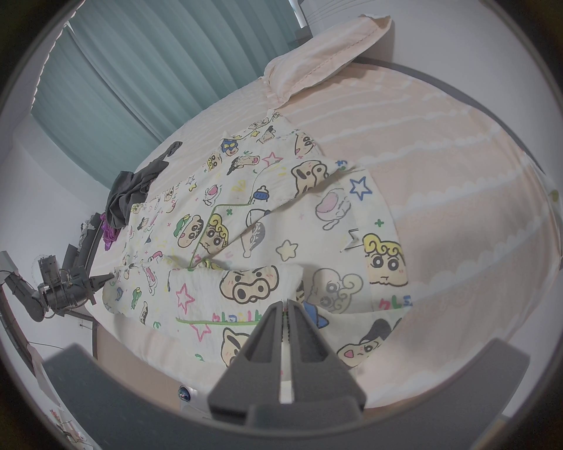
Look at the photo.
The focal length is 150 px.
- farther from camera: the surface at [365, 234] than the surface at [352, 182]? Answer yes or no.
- No.
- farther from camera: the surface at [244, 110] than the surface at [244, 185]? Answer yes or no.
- Yes.
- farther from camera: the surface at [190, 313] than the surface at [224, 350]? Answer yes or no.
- Yes.
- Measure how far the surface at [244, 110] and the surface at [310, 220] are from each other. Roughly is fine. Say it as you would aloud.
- Forty-nine centimetres.
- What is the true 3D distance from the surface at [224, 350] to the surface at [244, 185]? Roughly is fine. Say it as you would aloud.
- Twenty centimetres.
